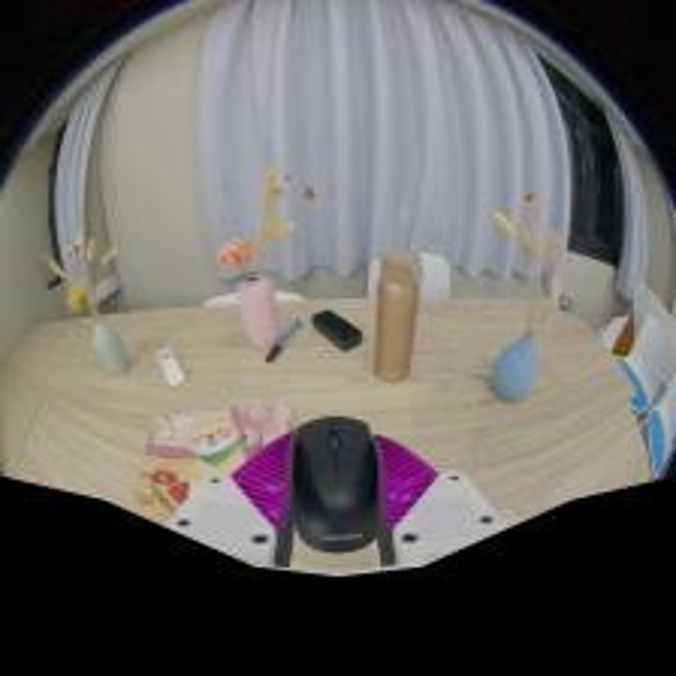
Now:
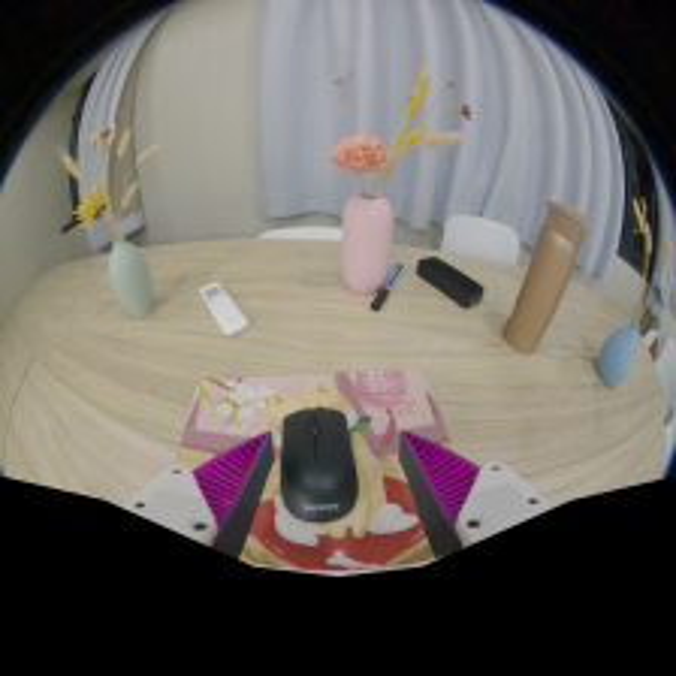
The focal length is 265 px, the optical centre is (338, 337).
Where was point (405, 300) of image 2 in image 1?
[295, 351]
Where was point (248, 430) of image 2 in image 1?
[180, 443]
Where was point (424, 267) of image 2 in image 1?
[316, 320]
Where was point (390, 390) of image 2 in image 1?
[264, 418]
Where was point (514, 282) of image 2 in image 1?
hidden
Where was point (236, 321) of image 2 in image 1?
[178, 376]
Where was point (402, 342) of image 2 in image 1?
[283, 384]
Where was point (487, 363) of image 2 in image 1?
[349, 395]
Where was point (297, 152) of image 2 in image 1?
[235, 219]
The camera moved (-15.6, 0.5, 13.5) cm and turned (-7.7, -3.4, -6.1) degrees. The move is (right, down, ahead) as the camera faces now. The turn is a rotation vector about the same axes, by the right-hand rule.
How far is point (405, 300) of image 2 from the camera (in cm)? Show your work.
In image 1: (295, 351)
Lens distortion: small
With the camera's turn undone = (295, 351) rotated by (7.7, 3.4, 6.1) degrees = (312, 312)
Parallax in x = 312 - 405 = -93 px
Pixels from centre = 312 - 338 = -26 px
Depth = (focal length · move right - pixels from centre · move ahead) / parallax = (265 · (-15.6) - (-26) · 13.5) / (-93) = (-4134 - (-351)) / (-93) = -3783 / (-93) = 40.7 cm
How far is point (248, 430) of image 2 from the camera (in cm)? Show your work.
In image 1: (180, 443)
Lens distortion: too large to triangulate
Estimated depth ≈ 22.9 cm
